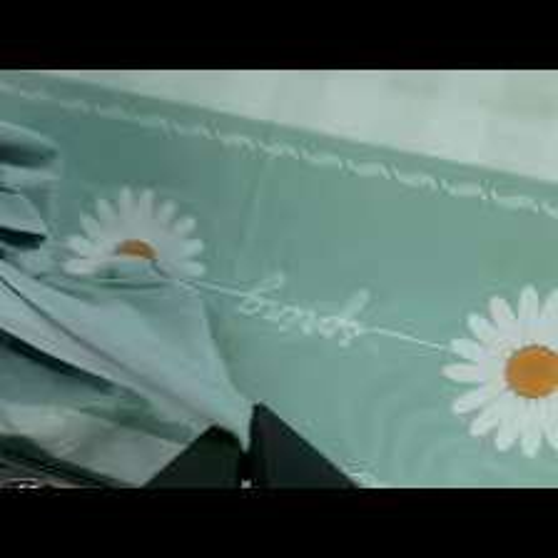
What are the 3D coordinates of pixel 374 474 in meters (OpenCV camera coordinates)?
(0.102, 0.126, 0.440)

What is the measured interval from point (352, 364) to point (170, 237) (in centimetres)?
17.4

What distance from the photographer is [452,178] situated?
0.412 metres

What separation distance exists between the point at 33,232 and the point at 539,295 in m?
0.390

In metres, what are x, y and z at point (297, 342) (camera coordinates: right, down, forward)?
(0.043, 0.025, 0.443)

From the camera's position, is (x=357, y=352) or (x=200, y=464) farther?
(x=357, y=352)

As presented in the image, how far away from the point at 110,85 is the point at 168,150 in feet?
0.228

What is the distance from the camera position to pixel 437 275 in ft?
1.372

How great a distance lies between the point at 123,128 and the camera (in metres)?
0.456

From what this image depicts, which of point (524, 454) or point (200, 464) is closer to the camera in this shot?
point (200, 464)

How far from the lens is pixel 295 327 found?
0.442m

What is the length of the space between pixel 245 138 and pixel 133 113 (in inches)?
3.65

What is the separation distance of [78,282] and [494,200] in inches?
12.79

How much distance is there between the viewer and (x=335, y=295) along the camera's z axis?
1.424 feet

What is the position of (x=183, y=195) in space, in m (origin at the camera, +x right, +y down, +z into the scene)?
(-0.047, -0.091, 0.451)

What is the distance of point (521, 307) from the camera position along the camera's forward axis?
0.408 meters

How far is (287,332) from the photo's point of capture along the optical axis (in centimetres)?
44.4

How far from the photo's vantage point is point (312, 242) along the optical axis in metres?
0.435

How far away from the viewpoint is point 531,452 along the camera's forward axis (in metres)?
0.414

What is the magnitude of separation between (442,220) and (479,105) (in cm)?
8.3
